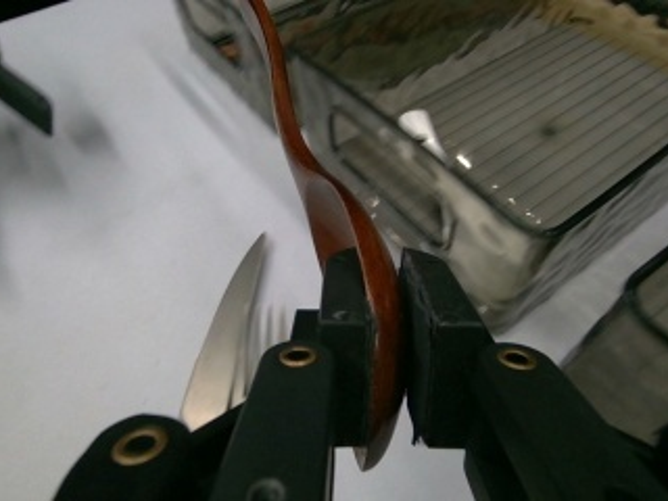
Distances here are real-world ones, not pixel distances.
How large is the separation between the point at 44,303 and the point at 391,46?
24.6cm

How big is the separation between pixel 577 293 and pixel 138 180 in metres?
0.252

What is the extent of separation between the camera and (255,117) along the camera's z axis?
30.6 centimetres

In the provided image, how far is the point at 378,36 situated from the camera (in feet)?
0.896

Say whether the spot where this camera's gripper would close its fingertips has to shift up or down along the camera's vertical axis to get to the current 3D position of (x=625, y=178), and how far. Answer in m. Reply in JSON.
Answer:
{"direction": "up", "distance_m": 0.031}

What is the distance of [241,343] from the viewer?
0.204 meters

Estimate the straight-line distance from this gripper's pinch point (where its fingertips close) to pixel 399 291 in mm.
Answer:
20

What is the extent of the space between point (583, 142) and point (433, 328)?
0.810 ft

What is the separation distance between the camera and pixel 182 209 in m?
0.262

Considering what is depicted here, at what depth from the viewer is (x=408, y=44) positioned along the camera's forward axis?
290mm

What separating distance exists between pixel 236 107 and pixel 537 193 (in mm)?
203

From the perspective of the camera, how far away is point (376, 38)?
0.896 ft

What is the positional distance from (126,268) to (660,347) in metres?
0.232

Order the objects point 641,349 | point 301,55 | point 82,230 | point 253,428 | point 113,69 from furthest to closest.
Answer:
point 113,69 → point 82,230 → point 301,55 → point 641,349 → point 253,428

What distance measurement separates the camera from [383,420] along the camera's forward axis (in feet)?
0.267

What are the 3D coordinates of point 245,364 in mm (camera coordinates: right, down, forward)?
(-39, 50, 199)

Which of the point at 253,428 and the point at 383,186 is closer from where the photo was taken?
the point at 253,428

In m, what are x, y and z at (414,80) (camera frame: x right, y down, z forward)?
(0.055, -0.115, 0.307)

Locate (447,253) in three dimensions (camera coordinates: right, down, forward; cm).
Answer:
(4.8, 0.1, 19.1)

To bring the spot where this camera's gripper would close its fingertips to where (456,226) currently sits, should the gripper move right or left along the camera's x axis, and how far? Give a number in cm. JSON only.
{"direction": "right", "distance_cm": 3.8}

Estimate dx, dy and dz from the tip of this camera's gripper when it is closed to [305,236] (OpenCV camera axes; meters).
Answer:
(-0.024, -0.014, 0.130)

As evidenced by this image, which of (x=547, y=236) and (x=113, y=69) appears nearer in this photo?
(x=547, y=236)

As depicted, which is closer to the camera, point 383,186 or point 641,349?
point 641,349

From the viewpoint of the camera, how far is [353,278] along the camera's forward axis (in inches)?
3.50

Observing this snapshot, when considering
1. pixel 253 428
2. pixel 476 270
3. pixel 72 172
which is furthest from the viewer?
pixel 72 172

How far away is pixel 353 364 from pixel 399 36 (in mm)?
261

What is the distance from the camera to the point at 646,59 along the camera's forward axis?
1.017ft
